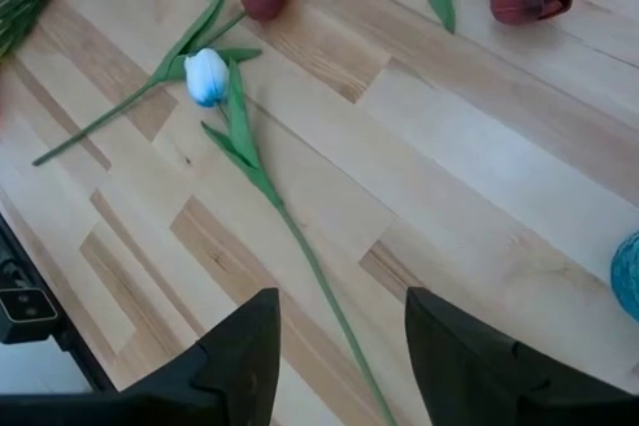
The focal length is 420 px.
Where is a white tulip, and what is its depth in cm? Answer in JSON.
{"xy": [208, 72], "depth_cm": 33.9}
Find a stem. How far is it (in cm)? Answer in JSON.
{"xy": [279, 207], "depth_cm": 32.8}
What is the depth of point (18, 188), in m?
0.47
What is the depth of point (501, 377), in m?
0.06
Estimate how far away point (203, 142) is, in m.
0.37
